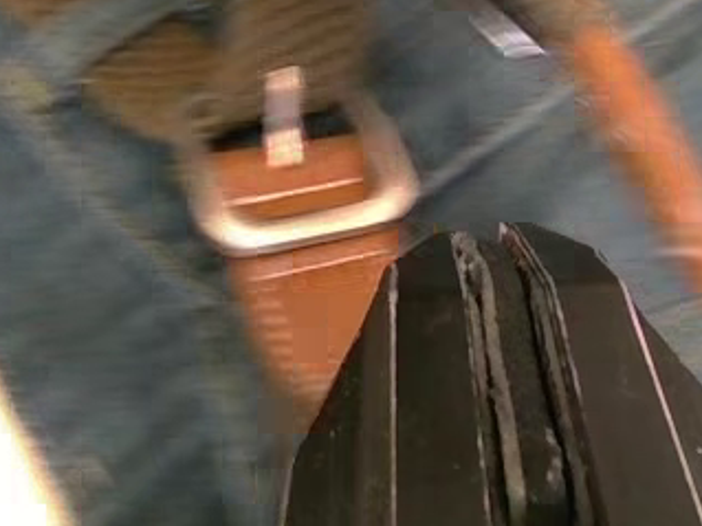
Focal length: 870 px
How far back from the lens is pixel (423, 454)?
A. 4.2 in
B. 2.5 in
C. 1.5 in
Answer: B
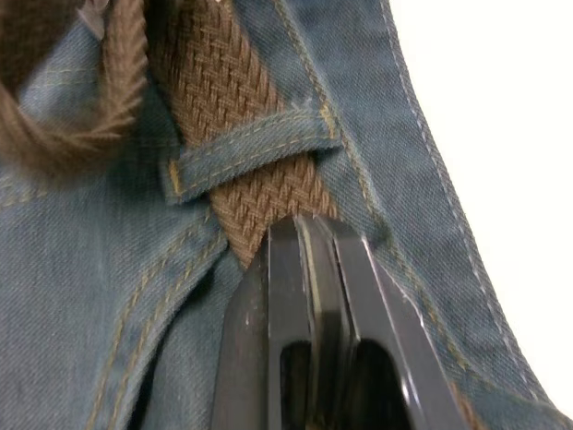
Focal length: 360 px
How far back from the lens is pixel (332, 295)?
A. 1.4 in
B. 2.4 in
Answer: B
